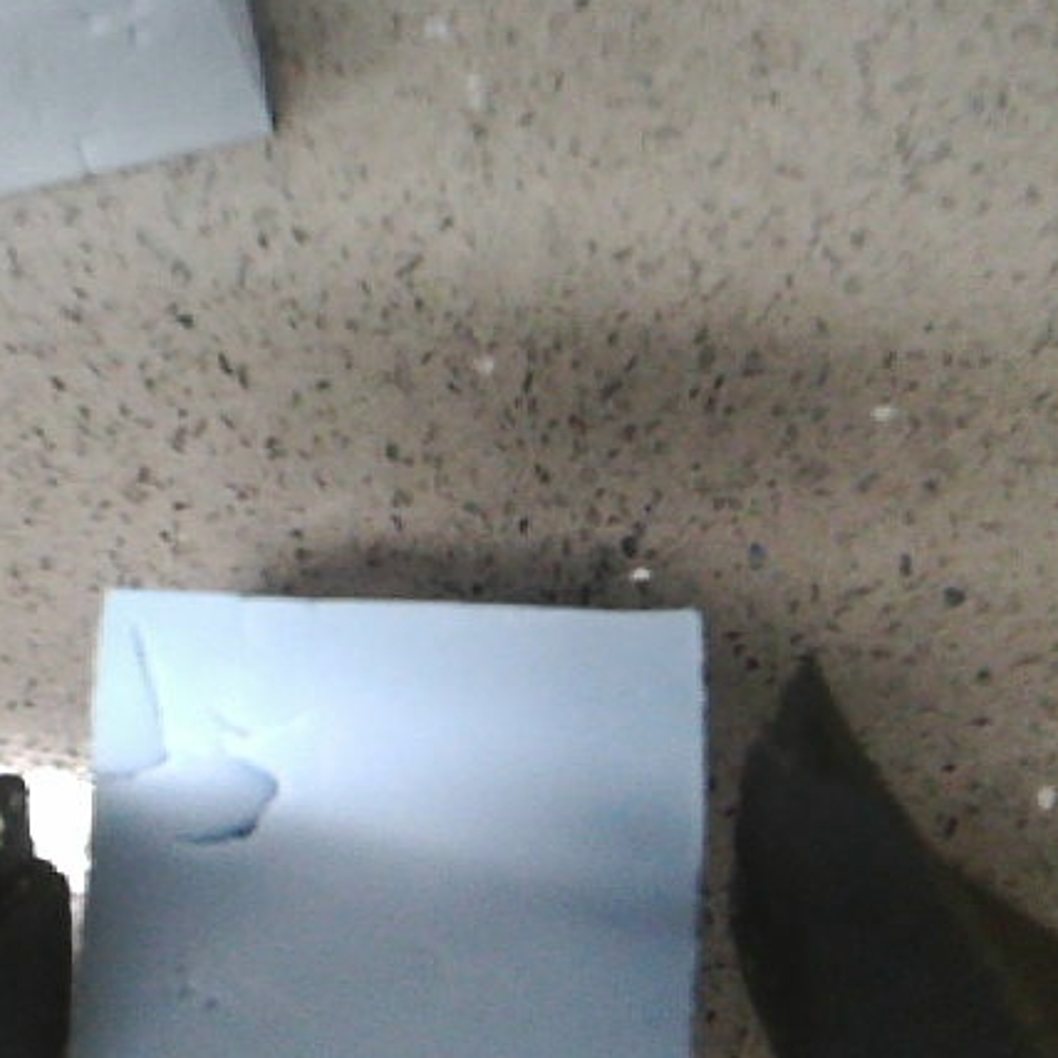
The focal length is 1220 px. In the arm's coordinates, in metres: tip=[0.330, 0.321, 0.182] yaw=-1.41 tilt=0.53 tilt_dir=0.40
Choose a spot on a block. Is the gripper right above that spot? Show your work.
Block: pixel (424, 997)
Spot straight below the gripper: (397, 853)
Offset right in the image: about 0.003 m
Offset up in the image: about -0.012 m
Image right, in the arm's axes = (cos(yaw), sin(yaw)) = (cos(-1.41), sin(-1.41)) = (0.160, -0.987)
Image up, in the arm's axes = (-sin(yaw), cos(yaw)) = (0.987, 0.160)
Move = offset right * image right + offset up * image up = 0.003 * (0.160, -0.987) + (-0.012) * (0.987, 0.160) = (-0.011, -0.005) m
Goal = tip + move = (0.330, 0.321) + (-0.011, -0.005) = (0.319, 0.316) m
Length of the move = sqrt((-0.011)^2 + (-0.005)^2) = 0.012 m
Lined up (within 0.02 m)? 0.012 < 0.02, so yes
